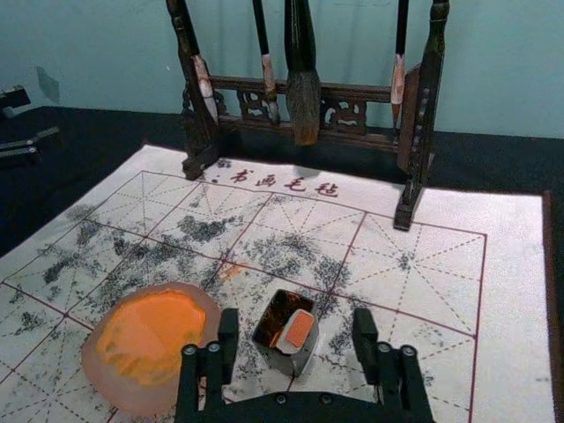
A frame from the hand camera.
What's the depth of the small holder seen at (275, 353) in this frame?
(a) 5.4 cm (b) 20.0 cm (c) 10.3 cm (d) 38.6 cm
(b) 20.0 cm
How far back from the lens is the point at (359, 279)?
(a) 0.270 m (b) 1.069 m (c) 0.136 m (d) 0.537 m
(a) 0.270 m
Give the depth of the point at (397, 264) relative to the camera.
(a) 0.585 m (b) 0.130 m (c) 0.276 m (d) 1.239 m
(c) 0.276 m
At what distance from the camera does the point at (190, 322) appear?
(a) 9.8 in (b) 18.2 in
(a) 9.8 in
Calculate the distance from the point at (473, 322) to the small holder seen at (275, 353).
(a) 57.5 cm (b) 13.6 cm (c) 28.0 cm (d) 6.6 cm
(b) 13.6 cm
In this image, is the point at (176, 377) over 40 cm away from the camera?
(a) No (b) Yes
(a) No
